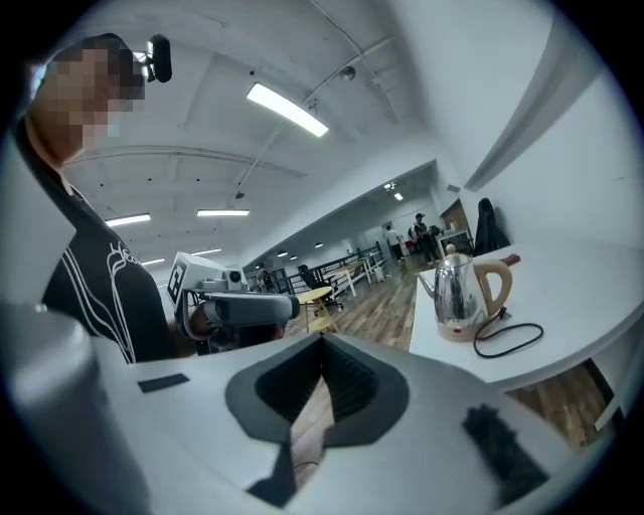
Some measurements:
Prompt: Depth order question: does the surface at (351,303) come after the surface at (348,326) going away from the camera? Answer in JSON.
Response: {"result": true}

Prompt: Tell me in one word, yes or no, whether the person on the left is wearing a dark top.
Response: Yes

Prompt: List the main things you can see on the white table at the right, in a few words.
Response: Silver kettle, black cord

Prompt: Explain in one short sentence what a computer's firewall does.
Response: A firewall monitors network traffic and blocks connections that its rules don't allow.

Prompt: Of the surface at (202,157) and the kettle near (463,288), is the latter farther from the camera? Answer in JSON.
Response: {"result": false}

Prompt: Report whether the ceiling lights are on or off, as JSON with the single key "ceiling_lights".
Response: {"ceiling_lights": "on"}

Prompt: How far into the scene is the surface at (432,222), counting from the camera in m? Answer in JSON.
Response: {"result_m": 4.83}

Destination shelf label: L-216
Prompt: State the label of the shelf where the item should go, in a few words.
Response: Shelf L-216

